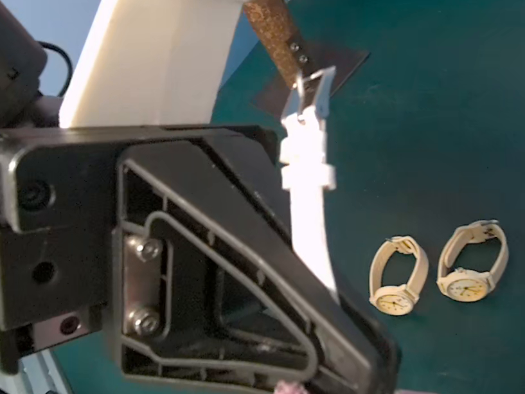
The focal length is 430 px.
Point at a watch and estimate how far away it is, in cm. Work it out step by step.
Pixel: (464, 283)
Edges: (472, 223), (472, 301)
Span in pixels = 301 - 223 = 78 px
Actual span ~ 6.5 cm
Distance = focal length * actual span / span in pixels = 430 * 6.5 / 78 = 35.8 cm
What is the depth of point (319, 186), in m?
0.104
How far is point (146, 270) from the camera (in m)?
0.122
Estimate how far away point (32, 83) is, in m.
0.171
